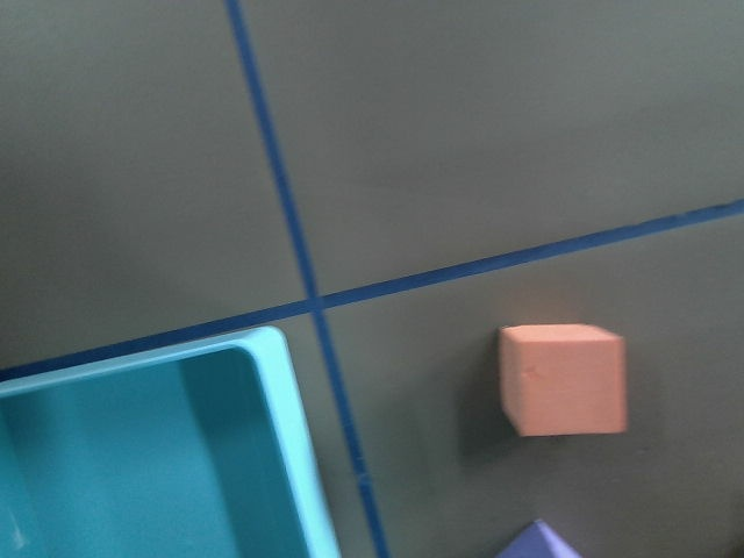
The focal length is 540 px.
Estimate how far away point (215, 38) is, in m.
0.354
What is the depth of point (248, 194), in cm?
36.1
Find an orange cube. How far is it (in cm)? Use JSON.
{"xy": [562, 369], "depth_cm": 30.1}
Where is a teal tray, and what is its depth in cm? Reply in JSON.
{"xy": [174, 450], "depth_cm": 37.2}
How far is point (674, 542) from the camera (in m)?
0.372
